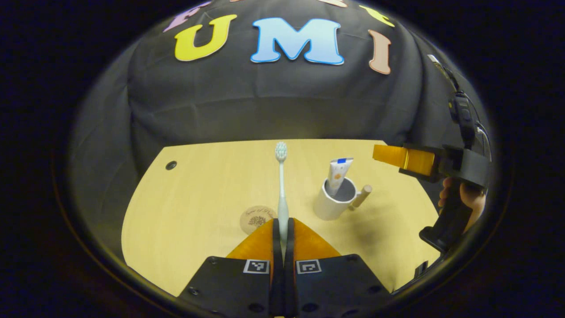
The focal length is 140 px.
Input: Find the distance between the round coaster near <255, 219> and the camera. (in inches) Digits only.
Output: 12.2
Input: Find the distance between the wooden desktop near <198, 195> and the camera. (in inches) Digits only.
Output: 14.2
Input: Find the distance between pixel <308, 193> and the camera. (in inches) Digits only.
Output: 15.4
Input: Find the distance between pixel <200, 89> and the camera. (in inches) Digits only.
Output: 19.4
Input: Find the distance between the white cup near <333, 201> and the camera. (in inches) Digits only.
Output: 10.0
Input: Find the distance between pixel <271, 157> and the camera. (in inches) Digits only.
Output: 20.6
